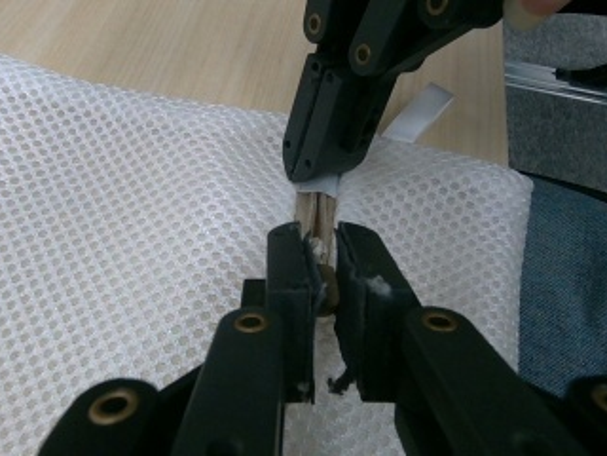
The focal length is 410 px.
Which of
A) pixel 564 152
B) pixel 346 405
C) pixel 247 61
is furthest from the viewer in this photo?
pixel 564 152

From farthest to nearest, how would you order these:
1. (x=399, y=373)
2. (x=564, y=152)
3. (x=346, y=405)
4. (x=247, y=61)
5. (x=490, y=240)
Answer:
(x=564, y=152), (x=247, y=61), (x=490, y=240), (x=346, y=405), (x=399, y=373)

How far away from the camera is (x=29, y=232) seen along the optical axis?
0.418ft

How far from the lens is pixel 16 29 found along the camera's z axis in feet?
0.55

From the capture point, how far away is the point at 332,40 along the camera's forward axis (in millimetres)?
111

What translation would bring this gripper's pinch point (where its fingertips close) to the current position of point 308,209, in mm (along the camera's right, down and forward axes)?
(-4, -12, 23)

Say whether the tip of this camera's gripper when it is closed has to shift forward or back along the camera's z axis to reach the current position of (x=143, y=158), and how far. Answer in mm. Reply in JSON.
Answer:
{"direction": "forward", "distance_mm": 31}

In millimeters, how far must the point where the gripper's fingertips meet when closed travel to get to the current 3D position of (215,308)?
37

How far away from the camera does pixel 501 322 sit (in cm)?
12.4

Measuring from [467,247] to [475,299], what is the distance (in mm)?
16

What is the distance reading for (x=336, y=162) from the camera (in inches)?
5.07

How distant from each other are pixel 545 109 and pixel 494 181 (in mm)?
927

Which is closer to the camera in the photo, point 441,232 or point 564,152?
point 441,232

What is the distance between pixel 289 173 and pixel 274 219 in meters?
0.02

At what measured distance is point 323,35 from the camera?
108 millimetres

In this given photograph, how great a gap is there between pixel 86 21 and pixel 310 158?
0.13 metres

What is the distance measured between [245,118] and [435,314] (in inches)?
4.27

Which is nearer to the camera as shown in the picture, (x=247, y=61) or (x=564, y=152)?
(x=247, y=61)

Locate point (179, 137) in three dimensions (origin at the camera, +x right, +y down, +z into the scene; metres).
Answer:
(-0.045, -0.033, 0.148)

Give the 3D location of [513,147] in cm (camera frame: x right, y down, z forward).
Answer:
(42.6, -16.4, 85.2)

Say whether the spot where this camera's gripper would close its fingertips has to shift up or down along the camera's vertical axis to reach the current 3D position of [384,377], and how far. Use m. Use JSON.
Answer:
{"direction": "down", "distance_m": 0.021}

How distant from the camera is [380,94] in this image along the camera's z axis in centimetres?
11.2

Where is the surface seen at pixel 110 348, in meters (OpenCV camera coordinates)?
(-0.055, 0.035, 0.115)

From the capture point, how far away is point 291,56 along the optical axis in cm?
17.7

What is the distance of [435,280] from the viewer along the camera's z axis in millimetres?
128

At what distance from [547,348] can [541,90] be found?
91.6 centimetres

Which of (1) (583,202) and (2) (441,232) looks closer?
(2) (441,232)
